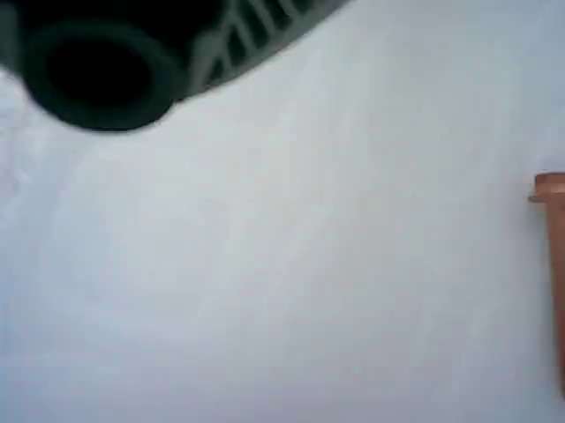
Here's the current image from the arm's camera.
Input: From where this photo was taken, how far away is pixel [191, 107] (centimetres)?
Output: 27.6
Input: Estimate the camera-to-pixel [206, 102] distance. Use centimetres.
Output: 27.5
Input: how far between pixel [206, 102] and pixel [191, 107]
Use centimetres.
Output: 1.1
